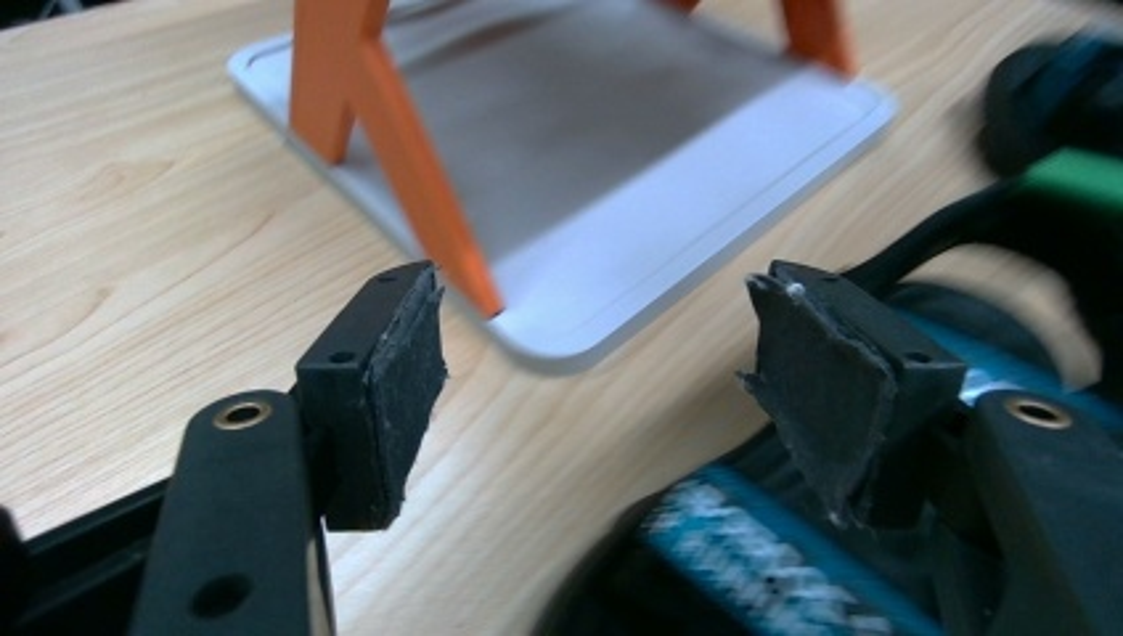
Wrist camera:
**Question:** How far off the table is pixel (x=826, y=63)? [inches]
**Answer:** 0.7

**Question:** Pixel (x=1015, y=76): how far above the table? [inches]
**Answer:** 1.3

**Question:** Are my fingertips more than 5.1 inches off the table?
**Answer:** No

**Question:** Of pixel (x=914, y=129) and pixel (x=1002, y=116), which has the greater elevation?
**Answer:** pixel (x=1002, y=116)

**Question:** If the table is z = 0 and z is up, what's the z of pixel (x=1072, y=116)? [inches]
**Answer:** 1.5

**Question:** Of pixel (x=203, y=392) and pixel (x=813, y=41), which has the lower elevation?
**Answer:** pixel (x=203, y=392)

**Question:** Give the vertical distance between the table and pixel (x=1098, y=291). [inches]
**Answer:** 0.6

